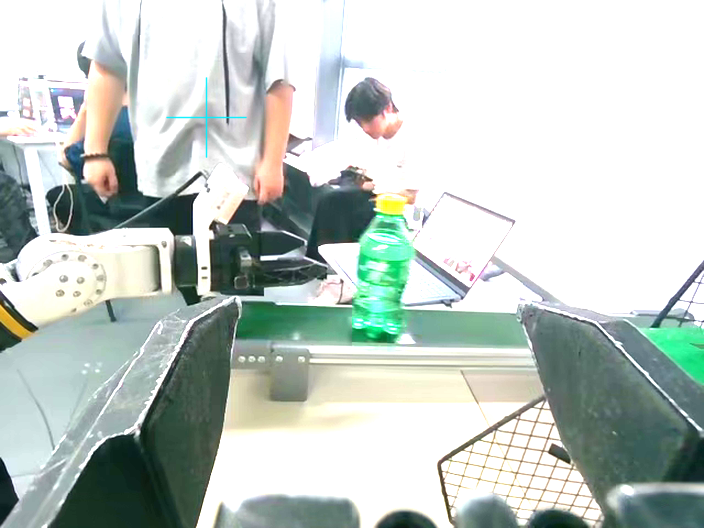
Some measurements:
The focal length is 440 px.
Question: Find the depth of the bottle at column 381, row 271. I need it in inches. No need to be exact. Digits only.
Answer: 18

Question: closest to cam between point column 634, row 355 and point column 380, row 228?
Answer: point column 634, row 355

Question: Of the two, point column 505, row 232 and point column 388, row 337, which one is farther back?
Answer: point column 505, row 232

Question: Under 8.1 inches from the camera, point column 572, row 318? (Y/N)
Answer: Y

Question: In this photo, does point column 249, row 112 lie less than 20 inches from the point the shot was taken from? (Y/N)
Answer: N

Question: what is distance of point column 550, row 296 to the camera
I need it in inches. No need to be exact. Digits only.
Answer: 40

